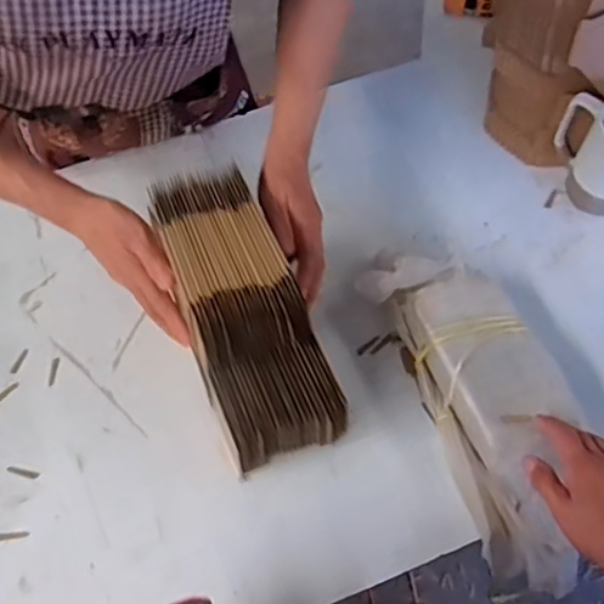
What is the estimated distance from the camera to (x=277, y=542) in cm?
69.7

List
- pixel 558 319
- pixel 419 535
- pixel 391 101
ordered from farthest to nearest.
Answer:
pixel 391 101 → pixel 558 319 → pixel 419 535

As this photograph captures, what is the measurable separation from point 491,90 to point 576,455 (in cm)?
50.0

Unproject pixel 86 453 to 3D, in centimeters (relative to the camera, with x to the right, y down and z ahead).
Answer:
(-23.0, 16.3, 73.2)

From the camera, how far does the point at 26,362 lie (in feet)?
2.542

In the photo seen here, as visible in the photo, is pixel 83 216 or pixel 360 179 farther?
pixel 360 179

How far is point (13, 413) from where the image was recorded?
750 millimetres

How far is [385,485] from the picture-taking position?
2.389 ft

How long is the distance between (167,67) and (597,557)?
0.580 meters

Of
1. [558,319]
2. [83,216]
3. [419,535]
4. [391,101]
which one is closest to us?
[83,216]

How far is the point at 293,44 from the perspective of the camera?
691 millimetres

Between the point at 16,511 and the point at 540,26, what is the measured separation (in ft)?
2.586

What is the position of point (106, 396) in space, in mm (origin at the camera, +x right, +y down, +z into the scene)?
(-217, 105, 760)

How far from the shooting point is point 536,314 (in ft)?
2.604

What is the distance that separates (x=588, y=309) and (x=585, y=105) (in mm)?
230

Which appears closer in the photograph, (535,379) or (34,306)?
(535,379)

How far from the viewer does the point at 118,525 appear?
69.6 centimetres

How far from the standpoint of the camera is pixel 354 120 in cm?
85.9

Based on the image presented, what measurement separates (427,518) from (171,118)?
1.768ft

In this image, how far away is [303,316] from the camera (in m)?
0.615

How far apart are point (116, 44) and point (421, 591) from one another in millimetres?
1132

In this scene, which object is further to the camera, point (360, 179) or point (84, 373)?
point (360, 179)

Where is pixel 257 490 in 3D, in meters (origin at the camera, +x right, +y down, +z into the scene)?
(-0.047, 0.197, 0.717)
